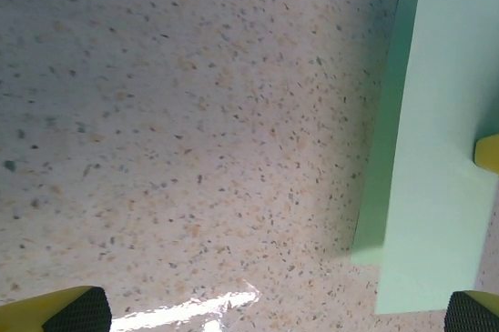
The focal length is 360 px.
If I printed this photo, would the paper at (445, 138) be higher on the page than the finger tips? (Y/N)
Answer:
Y.
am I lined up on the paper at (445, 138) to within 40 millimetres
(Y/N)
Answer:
N.
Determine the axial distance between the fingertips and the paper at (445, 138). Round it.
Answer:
Roughly 12 centimetres.
